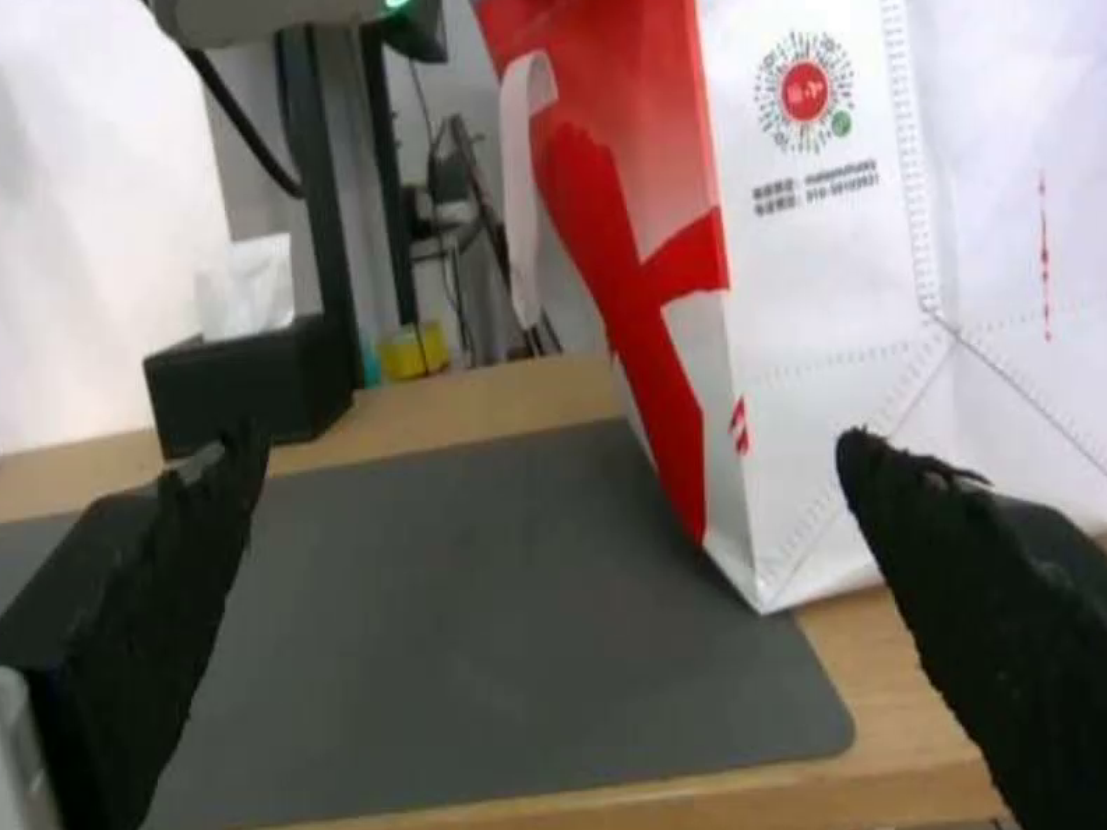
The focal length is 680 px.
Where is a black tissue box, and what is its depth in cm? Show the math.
Location: (285, 380)
Edge pixels: (152, 407), (351, 369)
Size in the image = √((351 − 152)² + (407 − 369)²) = 203 px
Physical size ≈ 23.6 cm
Depth = focal length × physical size ÷ size in the image = 680 × 23.6 ÷ 203 = 79.1 cm
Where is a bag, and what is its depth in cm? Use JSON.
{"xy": [849, 175], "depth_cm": 32.1}
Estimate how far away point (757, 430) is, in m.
0.34
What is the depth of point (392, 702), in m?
0.37
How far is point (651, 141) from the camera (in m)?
0.35
